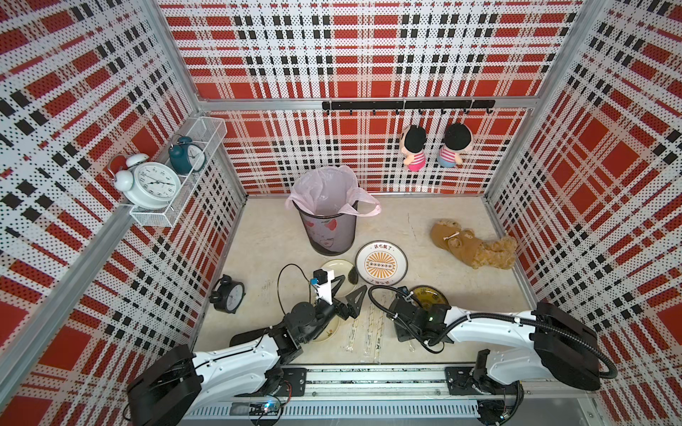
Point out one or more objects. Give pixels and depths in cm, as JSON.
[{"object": "brown teddy bear plush", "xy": [500, 252], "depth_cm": 90.2}, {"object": "blue striped hanging doll", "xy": [458, 137], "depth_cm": 93.4}, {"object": "wrapped disposable chopsticks", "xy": [379, 329], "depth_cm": 84.8}, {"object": "white twin-bell alarm clock", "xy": [144, 184], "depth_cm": 62.3}, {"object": "pink striped hanging doll", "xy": [412, 144], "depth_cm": 97.1}, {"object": "black alarm clock", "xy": [227, 295], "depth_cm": 82.7}]
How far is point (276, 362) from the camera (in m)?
0.59
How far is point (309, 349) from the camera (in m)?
0.82
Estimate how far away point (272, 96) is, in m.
0.91
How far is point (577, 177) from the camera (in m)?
0.79
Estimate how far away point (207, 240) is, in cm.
99.9
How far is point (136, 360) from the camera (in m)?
0.67
